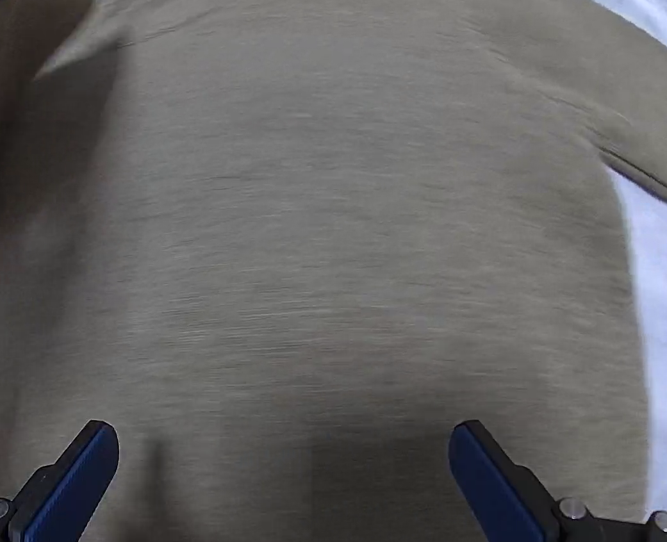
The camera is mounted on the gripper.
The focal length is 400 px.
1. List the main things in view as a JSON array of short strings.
["greyish-brown shirt", "pale white surface", "two blue and black gripper fingers"]
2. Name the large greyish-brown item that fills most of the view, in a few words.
a shirt or similar top
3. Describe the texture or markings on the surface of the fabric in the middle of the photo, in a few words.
fine, faint horizontal streaks
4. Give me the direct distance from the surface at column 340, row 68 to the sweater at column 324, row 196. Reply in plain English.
Roughly 67 millimetres.
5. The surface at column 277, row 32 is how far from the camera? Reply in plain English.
About 169 millimetres.
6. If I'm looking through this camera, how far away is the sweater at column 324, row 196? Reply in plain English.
Close to 141 millimetres.
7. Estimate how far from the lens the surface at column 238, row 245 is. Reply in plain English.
I'd estimate 136 millimetres.
